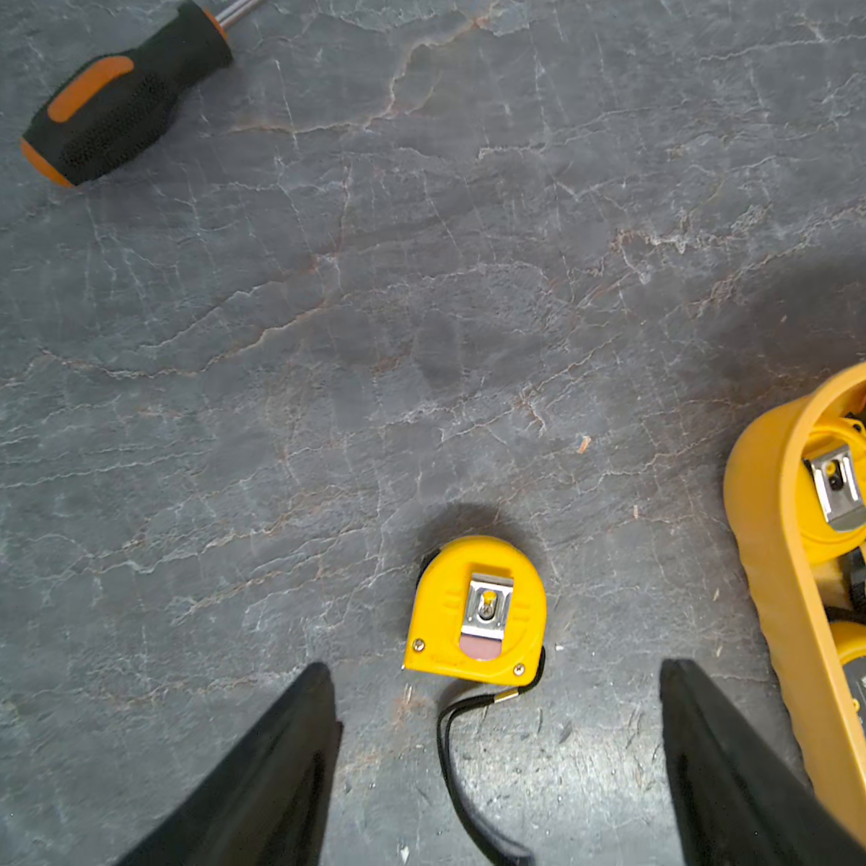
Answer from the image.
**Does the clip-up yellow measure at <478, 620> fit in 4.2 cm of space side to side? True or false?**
false

